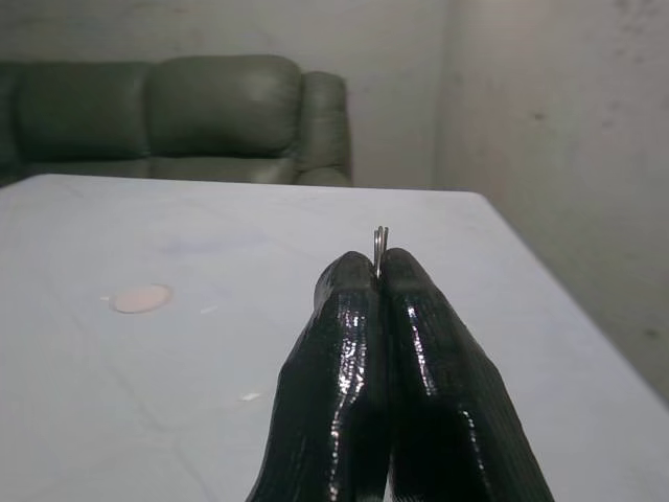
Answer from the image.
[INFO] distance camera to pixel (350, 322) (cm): 7
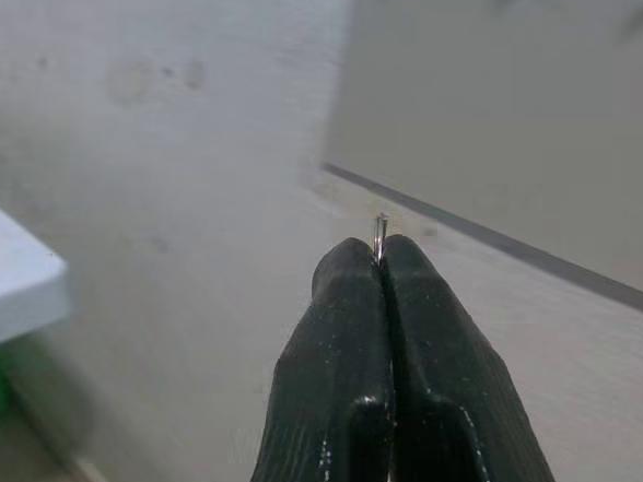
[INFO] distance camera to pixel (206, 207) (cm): 43
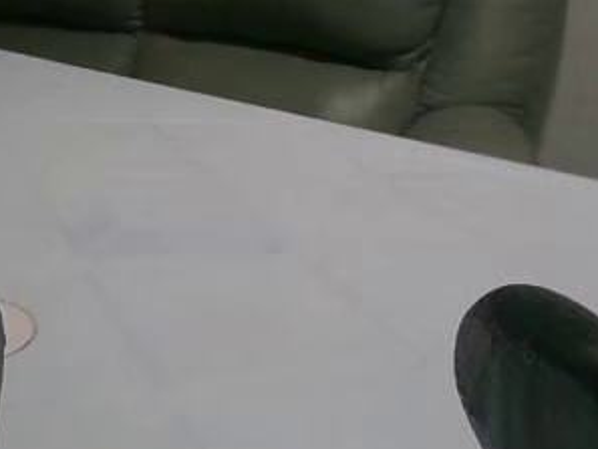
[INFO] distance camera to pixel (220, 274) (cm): 40
